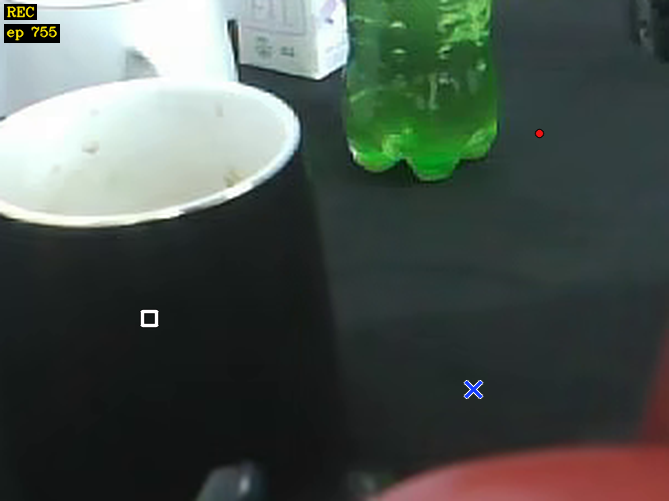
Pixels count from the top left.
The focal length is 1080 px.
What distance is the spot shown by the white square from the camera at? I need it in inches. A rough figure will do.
9 inches
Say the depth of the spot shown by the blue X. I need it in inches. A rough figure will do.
12 inches
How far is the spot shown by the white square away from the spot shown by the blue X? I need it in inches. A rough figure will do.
4 inches
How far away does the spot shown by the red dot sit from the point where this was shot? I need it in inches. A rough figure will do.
17 inches
